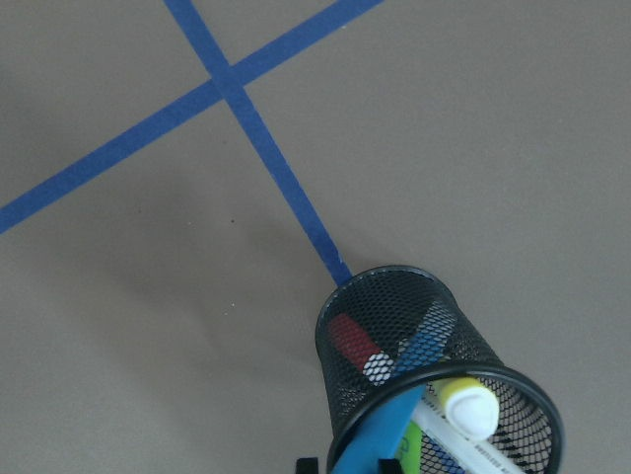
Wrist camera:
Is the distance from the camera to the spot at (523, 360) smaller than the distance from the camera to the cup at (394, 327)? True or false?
false
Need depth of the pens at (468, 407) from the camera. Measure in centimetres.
15.0 centimetres
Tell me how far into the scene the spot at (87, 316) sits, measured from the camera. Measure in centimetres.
24.1 centimetres
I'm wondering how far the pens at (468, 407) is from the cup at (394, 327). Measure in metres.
0.049 metres
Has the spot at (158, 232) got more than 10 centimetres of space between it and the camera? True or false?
true
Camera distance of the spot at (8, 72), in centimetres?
19.9 centimetres
